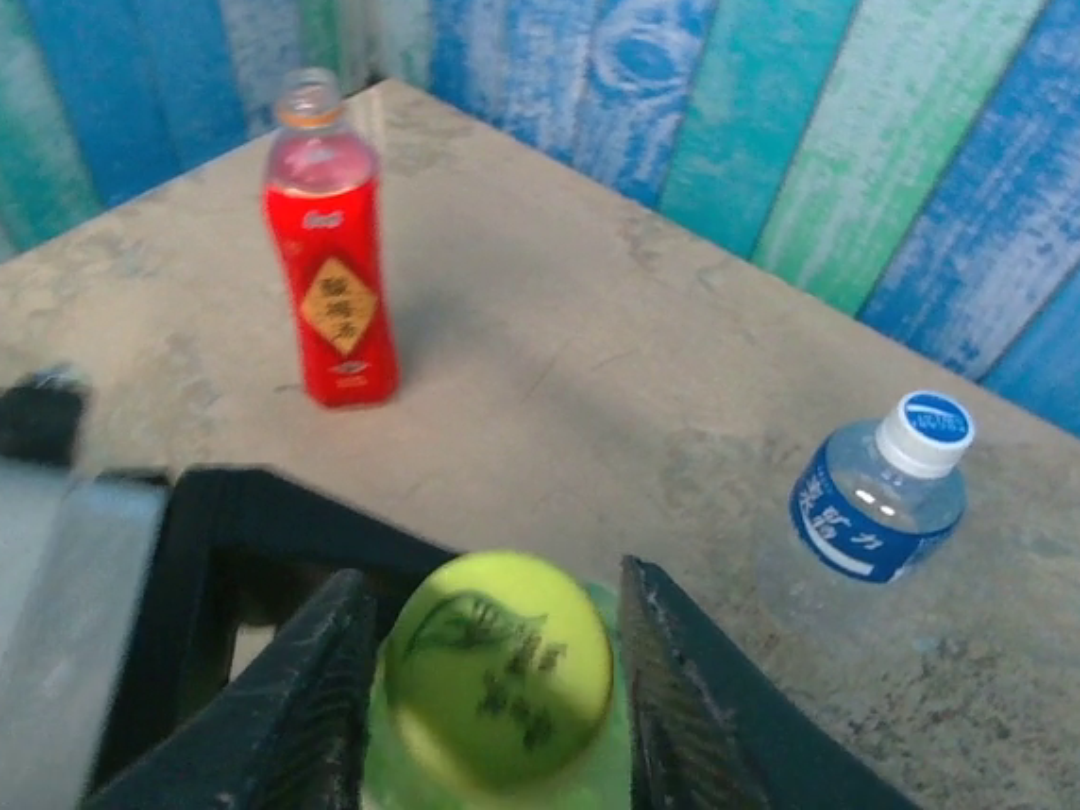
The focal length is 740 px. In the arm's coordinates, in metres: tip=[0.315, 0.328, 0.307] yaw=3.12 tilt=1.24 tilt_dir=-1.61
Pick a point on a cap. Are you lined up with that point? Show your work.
Cap: at (928, 433)
Where the gripper would land, going straight down: (497, 604)
Gap right in the picture ≈ 0.178 m
Gap up in the picture ≈ 0.135 m
Picture right, in the arm's axes = (cos(yaw), sin(yaw)) = (cos(3.12), sin(3.12)) = (-1.000, 0.022)
Picture up, in the arm's axes = (-sin(yaw), cos(yaw)) = (-0.022, -1.000)
Move = gap right * picture right + gap up * picture up = 0.178 * (-1.000, 0.022) + 0.135 * (-0.022, -1.000) = (-0.181, -0.131) m
Goal = tip + move = (0.315, 0.328) + (-0.181, -0.131) = (0.134, 0.197) m
Length of the move = sqrt((-0.181)^2 + (-0.131)^2) = 0.223 m
Lined up (within 0.02 m)? 0.223 >= 0.02, so no
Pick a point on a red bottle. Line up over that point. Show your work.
Red bottle: at (320, 191)
Where the gripper would land, going straight down: (497, 604)
Gap right in the picture ≈ -0.079 m
Gap up in the picture ≈ 0.259 m
Picture right, in the arm's axes = (cos(yaw), sin(yaw)) = (cos(3.12), sin(3.12)) = (-1.000, 0.022)
Picture up, in the arm's axes = (-sin(yaw), cos(yaw)) = (-0.022, -1.000)
Move = gap right * picture right + gap up * picture up = -0.079 * (-1.000, 0.022) + 0.259 * (-0.022, -1.000) = (0.073, -0.261) m
Goal = tip + move = (0.315, 0.328) + (0.073, -0.261) = (0.388, 0.067) m
Length of the move = sqrt(0.073^2 + (-0.261)^2) = 0.271 m
Lined up already (within 0.02 m)? 0.271 >= 0.02, so no
